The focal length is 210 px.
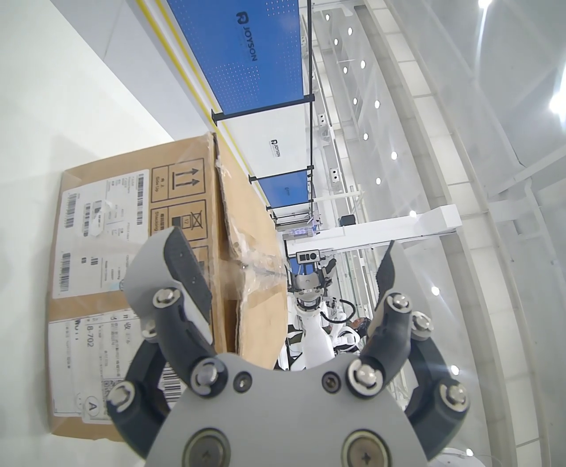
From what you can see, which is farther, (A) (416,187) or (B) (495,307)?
(A) (416,187)

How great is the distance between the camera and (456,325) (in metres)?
4.69

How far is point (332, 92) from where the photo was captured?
6946 millimetres

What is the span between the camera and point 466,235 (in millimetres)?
4249

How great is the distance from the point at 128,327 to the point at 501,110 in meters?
5.73

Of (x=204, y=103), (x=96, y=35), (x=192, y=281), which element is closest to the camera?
(x=192, y=281)

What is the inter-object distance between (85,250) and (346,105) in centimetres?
842.3

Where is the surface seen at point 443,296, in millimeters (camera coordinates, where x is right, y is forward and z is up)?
(3763, 4940, -1499)

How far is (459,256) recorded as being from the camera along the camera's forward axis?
4.68m

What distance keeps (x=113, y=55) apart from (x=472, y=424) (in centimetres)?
789.2

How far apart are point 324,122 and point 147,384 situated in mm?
7638

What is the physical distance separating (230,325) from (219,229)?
0.246ft

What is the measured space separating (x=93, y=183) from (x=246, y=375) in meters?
0.23

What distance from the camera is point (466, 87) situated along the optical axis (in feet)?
13.21

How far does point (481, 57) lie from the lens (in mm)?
3537

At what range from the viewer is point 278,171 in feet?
11.39

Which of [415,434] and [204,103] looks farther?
[204,103]

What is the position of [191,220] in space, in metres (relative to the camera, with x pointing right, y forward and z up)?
(-0.077, 0.168, 0.010)

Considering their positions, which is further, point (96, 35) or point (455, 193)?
point (455, 193)

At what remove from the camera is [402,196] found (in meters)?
5.58

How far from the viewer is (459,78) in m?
4.12

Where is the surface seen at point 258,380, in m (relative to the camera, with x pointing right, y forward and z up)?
(-0.009, 0.062, -0.044)

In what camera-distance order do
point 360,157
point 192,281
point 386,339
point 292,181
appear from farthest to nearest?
point 360,157, point 292,181, point 192,281, point 386,339
